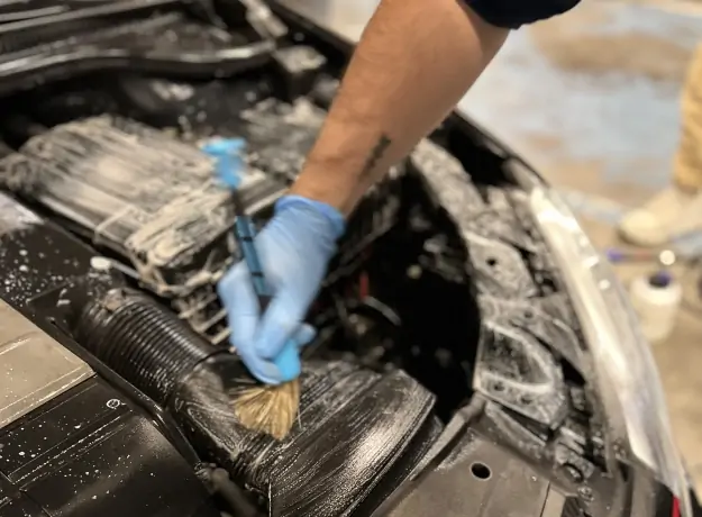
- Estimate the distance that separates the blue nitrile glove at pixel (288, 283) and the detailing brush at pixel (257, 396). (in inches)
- Roughly 4.6 inches in a straight line.
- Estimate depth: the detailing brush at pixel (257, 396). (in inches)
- Estimated at 34.9 inches.
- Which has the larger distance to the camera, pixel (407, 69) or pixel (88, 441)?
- I'd go with pixel (407, 69).
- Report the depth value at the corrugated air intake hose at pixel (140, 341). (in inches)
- The depth is 35.9 inches.
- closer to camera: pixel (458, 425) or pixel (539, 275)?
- Pixel (458, 425) sits closer.
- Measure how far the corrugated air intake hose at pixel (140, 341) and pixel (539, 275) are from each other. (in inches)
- My estimate is 14.4 inches.
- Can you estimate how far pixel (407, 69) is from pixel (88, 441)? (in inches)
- It's about 16.1 inches.
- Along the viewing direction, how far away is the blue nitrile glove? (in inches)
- It's 38.1 inches away.
